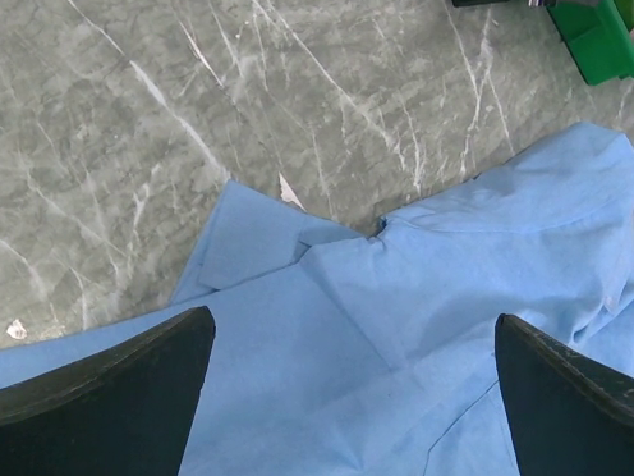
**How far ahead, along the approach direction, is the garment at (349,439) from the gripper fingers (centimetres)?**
3.0 centimetres.

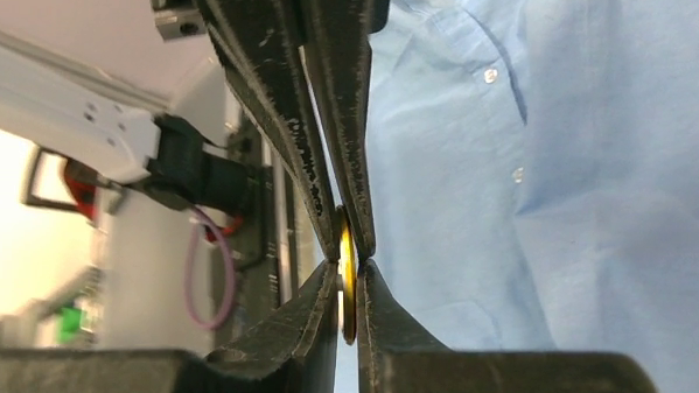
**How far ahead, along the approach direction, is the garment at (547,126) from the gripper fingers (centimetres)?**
14.3 centimetres.

